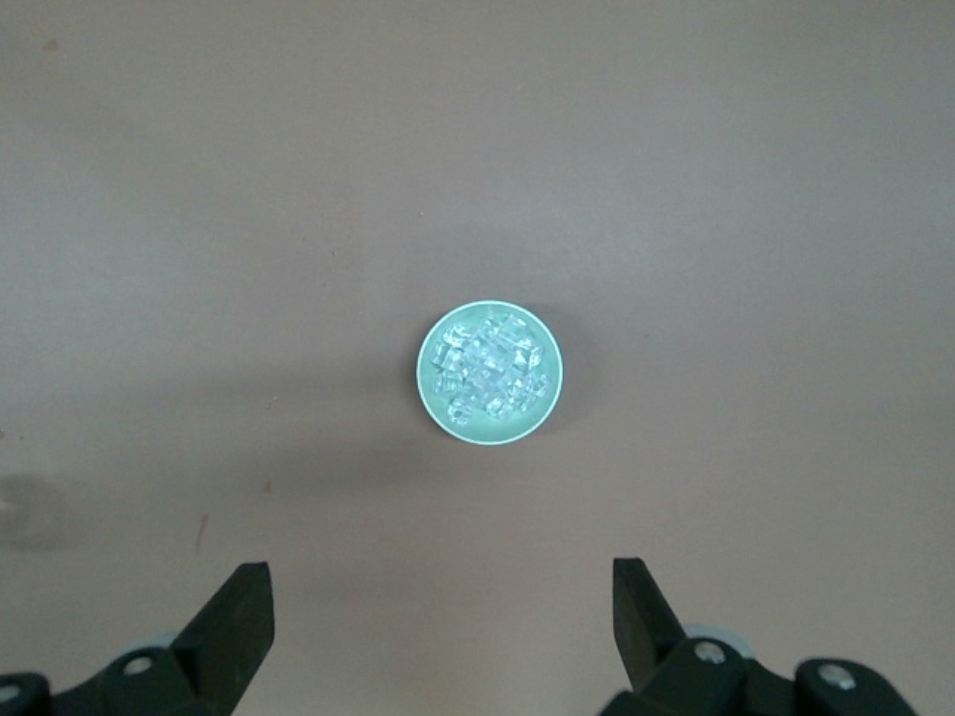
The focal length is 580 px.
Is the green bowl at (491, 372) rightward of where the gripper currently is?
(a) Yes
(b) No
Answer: a
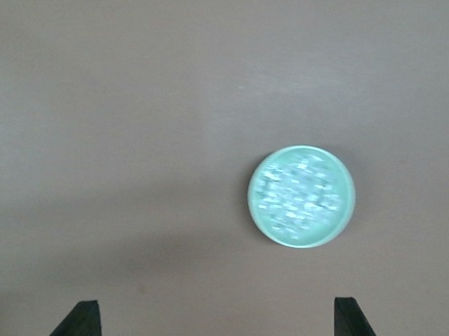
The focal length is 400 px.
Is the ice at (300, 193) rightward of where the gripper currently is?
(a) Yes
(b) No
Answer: a
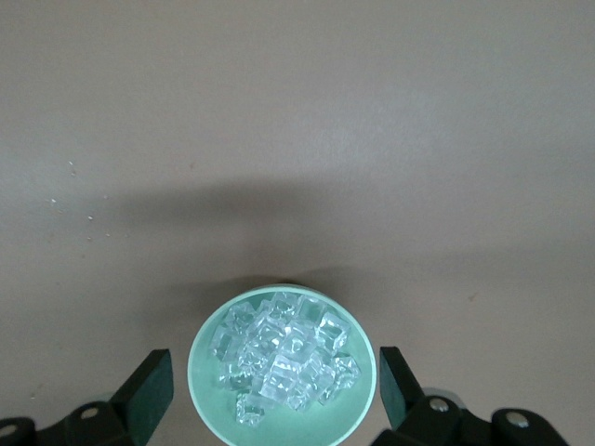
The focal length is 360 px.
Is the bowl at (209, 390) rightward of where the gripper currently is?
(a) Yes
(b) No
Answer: b
